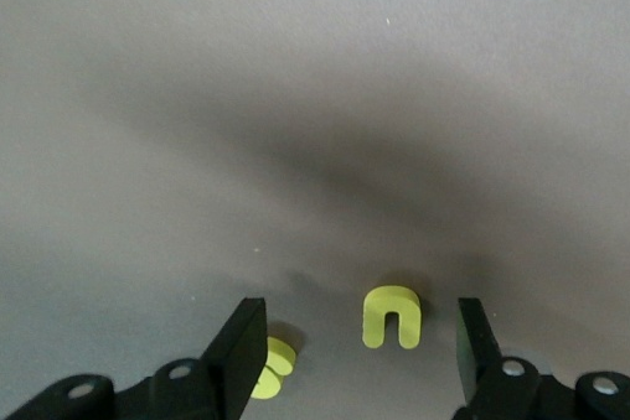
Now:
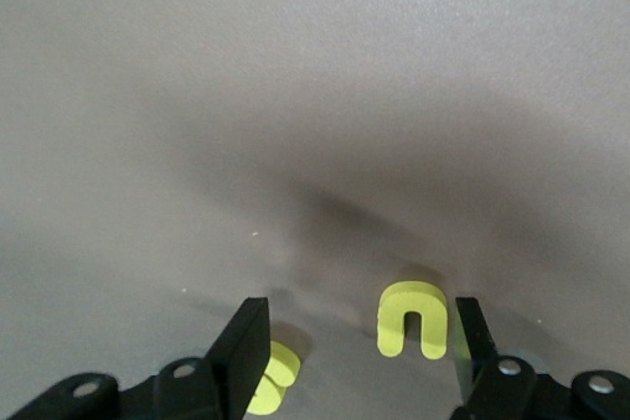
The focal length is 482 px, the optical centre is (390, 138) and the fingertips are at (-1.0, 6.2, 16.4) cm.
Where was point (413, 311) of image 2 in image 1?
[392, 311]
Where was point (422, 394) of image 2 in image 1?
[400, 378]
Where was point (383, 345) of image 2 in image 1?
[367, 338]
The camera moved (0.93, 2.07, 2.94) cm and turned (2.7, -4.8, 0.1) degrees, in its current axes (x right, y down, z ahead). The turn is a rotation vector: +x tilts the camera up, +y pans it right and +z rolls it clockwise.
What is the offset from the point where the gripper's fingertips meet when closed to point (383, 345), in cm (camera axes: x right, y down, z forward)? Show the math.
In image 1: (367, 338)
Lens distortion: small
Corrected for the turn = (367, 338) rotated by (-2.7, 4.8, -0.1) degrees = (408, 365)
Disparity in x = 408 - 383 = 25 px
Pixels from centre = 408 - 390 = 18 px
Depth = (focal length * move right - pixels from centre * move ahead) / disparity = (482 * 0.93 - 18 * 2.94) / 25 = (448.26 - 52.92) / 25 = 395.34 / 25 = 15.8 cm
Right of the camera = (x - centre x) * depth / focal length = (383 - 390) * 15.8 / 482 = -0.2 cm
Down from the camera = (y - centre y) * depth / focal length = (345 - 138) * 15.8 / 482 = 6.8 cm
From the fingertips = (right, down, depth) - fingertips = (-0.2, 6.8, 15.8) - (-1.0, 6.2, 16.4) = (0.8, 0.6, -0.6) cm
Between the fingers? yes
